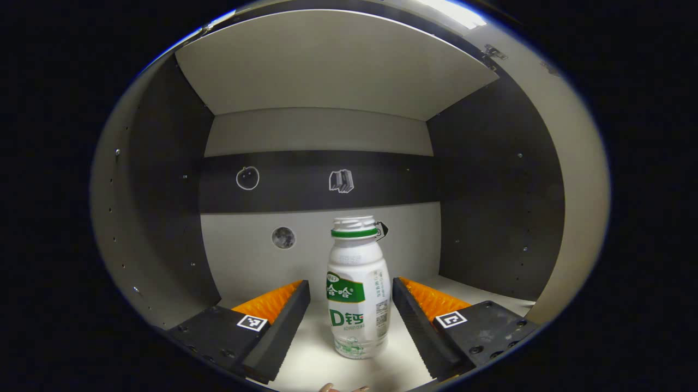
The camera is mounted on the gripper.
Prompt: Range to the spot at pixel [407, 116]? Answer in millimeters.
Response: 350 millimeters

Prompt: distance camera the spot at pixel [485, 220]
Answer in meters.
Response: 0.237 meters

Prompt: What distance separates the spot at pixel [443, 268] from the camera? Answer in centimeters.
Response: 33.9 centimeters

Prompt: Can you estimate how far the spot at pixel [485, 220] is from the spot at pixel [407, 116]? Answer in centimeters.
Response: 30.3 centimeters

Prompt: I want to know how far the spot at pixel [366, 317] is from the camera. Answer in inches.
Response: 4.5 inches

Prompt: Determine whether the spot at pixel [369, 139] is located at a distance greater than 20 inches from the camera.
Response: Nope

